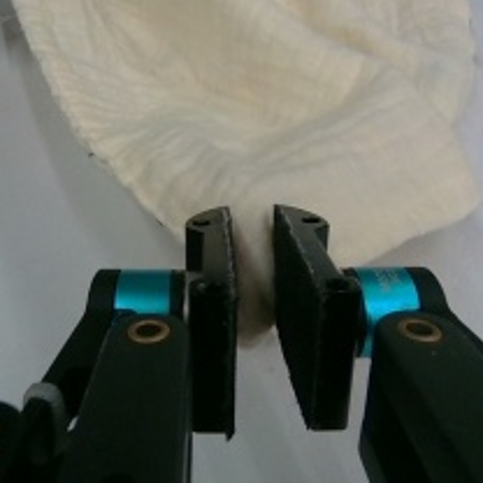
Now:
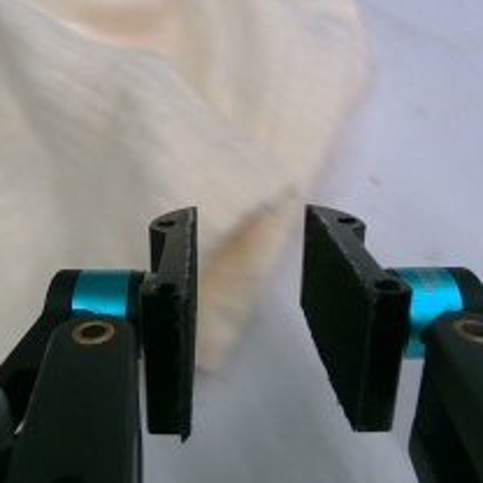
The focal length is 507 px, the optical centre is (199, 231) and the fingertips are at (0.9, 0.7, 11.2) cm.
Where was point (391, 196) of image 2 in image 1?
[465, 213]
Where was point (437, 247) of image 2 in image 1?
out of view
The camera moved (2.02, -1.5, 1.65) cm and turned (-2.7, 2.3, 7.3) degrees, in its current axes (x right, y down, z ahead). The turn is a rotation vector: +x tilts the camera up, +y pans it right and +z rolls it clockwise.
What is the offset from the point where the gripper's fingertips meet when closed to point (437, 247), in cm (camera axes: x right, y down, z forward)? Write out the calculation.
Same point in image 1: out of view, so can't triangulate
Depth ~ 14.8 cm
Right of the camera = (x - centre x) * depth / focal length = (437 - 199) * 14.8 / 507 = 6.9 cm
Down from the camera = (y - centre y) * depth / focal length = (247 - 231) * 14.8 / 507 = 0.5 cm
Offset = (right, down, depth) - fingertips = (6.9, 0.5, 14.8) - (0.9, 0.7, 11.2) = (6.0, -0.2, 3.6) cm
Between the fingers? no
